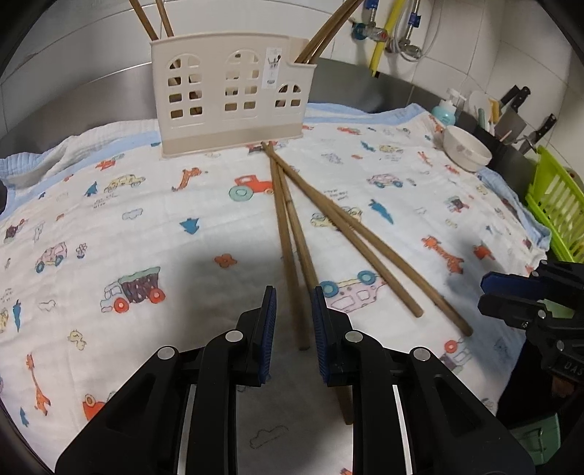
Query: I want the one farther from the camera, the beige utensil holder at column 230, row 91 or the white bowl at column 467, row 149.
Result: The white bowl.
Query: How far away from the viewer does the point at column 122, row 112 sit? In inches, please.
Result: 9 inches.
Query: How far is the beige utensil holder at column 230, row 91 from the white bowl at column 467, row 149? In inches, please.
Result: 17 inches.
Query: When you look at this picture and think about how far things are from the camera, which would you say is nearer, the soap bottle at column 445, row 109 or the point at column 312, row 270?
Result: The point at column 312, row 270.
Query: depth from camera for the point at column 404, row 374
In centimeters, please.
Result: 6 centimeters.
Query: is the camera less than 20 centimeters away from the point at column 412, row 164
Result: No.
